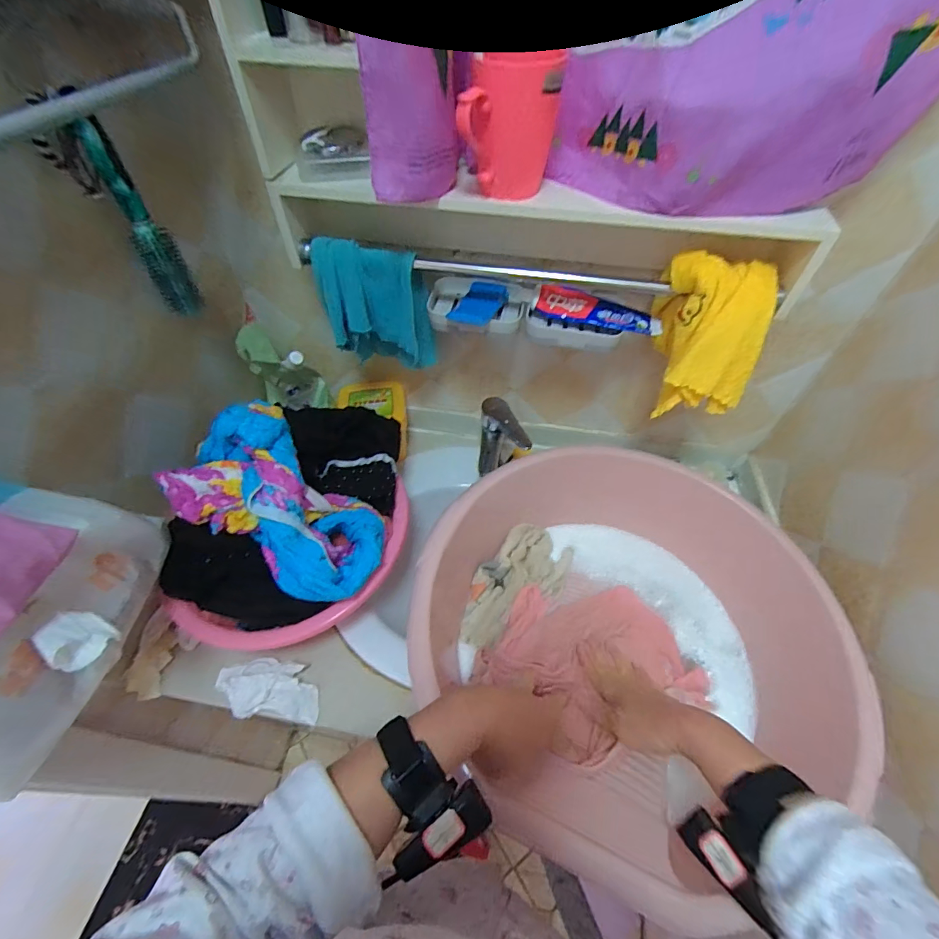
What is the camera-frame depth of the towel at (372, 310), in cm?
59.6
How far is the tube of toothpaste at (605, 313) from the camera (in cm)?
57.3
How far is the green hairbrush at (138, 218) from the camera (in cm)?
49.3
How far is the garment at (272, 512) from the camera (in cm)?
52.6
